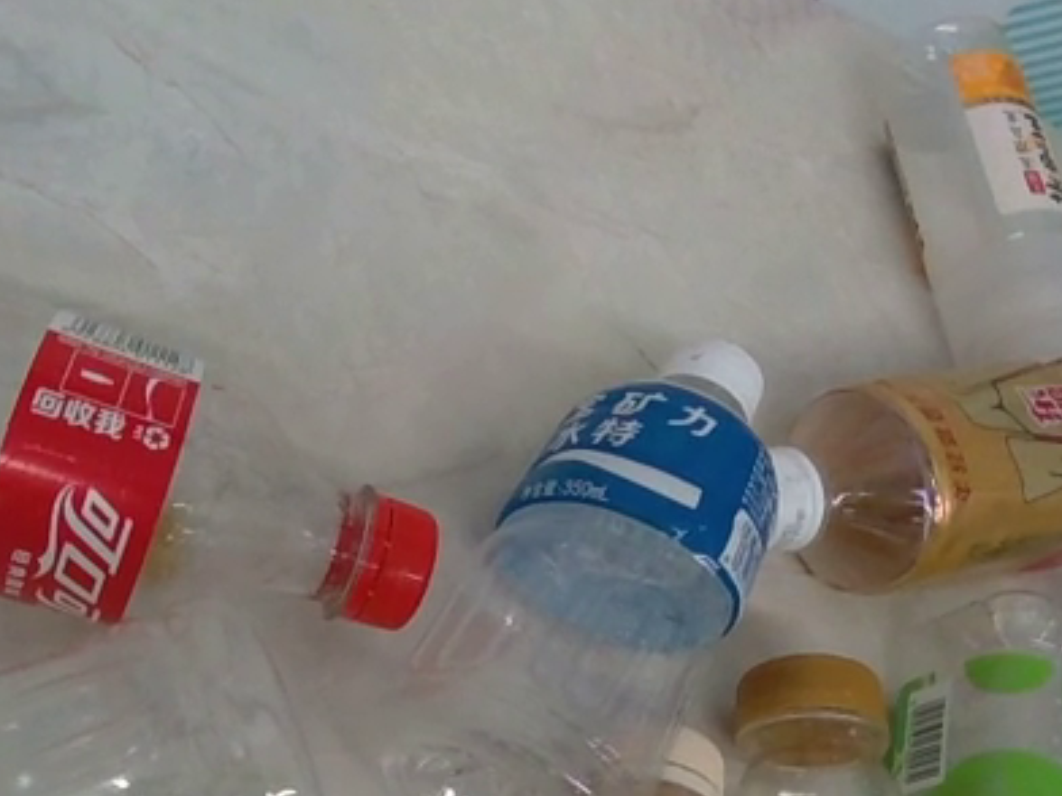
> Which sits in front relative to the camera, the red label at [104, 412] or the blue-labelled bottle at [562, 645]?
the red label
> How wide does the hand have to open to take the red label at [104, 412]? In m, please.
0.030 m
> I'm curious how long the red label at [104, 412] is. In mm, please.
56 mm
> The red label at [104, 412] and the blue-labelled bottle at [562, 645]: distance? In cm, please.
10.9 cm
